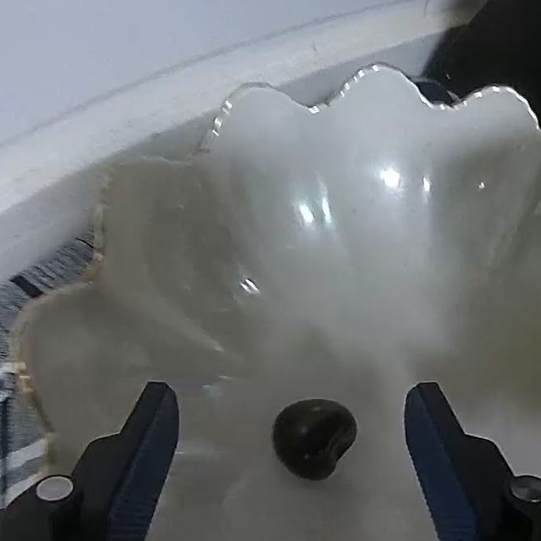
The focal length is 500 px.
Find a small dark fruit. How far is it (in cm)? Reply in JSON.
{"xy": [313, 436], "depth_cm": 16.0}
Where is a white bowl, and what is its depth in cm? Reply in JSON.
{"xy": [379, 167], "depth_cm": 21.8}
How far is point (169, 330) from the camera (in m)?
0.173
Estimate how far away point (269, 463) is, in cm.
17.2
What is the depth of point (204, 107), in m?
0.228
